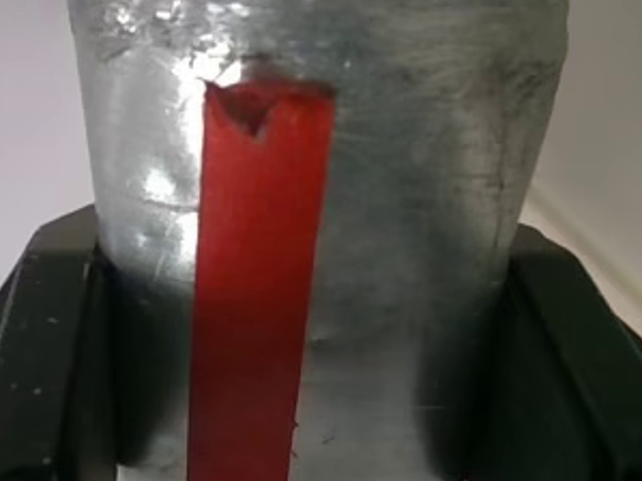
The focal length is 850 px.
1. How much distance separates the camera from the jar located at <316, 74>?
Around 6.0 cm
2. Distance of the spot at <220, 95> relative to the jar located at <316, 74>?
Around 0.7 cm
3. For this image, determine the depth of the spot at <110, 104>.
Around 6.7 cm
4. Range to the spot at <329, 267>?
Around 6.7 cm
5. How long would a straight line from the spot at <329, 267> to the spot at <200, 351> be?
Around 1.4 cm
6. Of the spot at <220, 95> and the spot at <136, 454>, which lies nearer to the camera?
The spot at <220, 95>
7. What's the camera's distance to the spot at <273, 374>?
Around 7.3 cm
